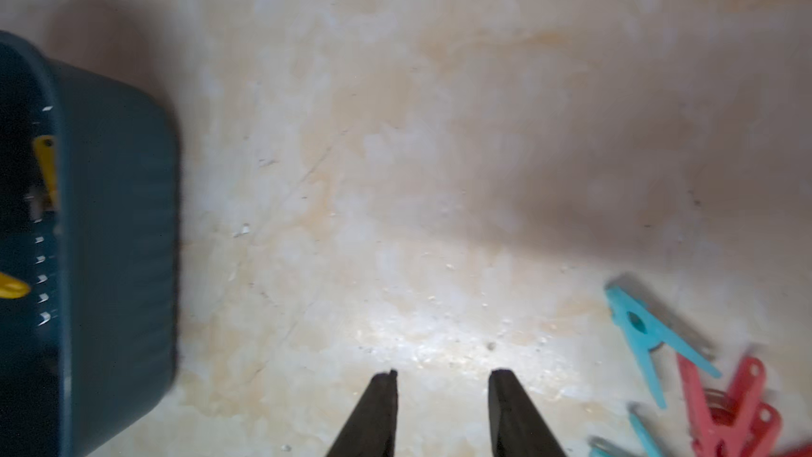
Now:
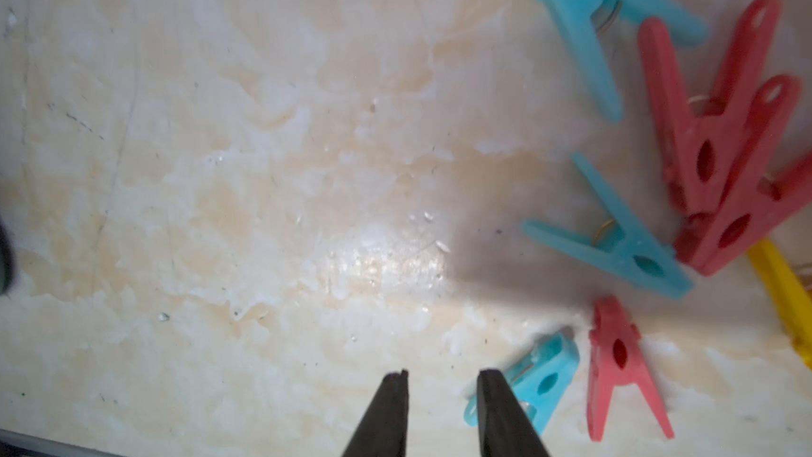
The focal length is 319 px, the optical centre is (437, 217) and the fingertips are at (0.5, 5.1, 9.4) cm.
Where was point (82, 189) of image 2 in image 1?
[253, 342]
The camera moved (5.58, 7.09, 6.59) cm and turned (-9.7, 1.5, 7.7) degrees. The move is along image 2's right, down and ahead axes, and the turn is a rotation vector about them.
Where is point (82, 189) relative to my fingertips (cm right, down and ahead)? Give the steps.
Match in image 1: (253, 342)
Lens distortion: small
Corrected for the turn = (253, 342) rotated by (9.7, -1.5, -7.7) degrees = (267, 307)
Parallax in x = 267 − 82 = 185 px
Pixels from centre = 267 − 437 = -170 px
Depth = (focal length × move right − pixels from centre × move ahead) / parallax = (319 × 5.58 − (-170) × 6.59) / 185 = (1780.02 − (-1120.3)) / 185 = 2900.32 / 185 = 15.7 cm
Right of the camera ≈ -17.6 cm
Down from the camera ≈ -1.3 cm
Offset = (right, down, depth) − fingertips = (-17.6, -1.3, 15.7) − (0.5, 5.1, 9.4) = (-18.1, -6.4, 6.3) cm
Between the fingers? no
